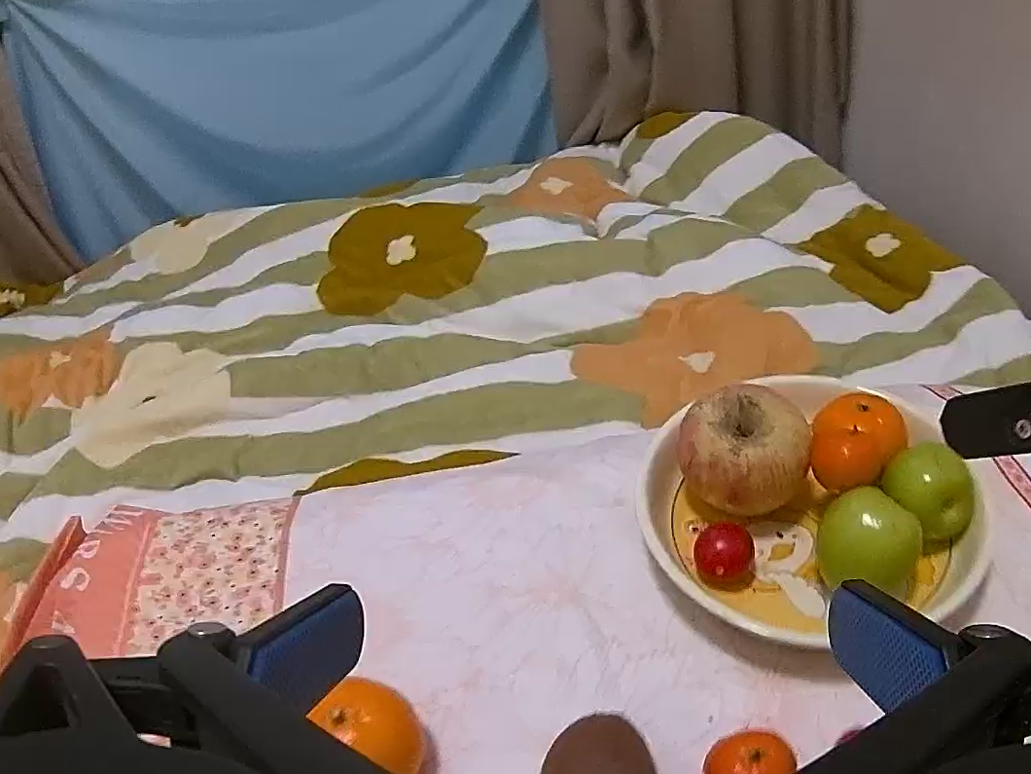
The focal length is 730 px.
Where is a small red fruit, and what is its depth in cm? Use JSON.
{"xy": [723, 553], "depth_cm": 35.6}
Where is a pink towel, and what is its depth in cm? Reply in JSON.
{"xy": [463, 577], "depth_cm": 39.0}
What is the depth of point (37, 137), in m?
1.139
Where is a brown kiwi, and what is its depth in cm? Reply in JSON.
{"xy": [599, 753], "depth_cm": 27.5}
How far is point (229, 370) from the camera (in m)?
0.845
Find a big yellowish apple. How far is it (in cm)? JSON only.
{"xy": [745, 446], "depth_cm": 36.7}
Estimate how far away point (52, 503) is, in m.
0.726
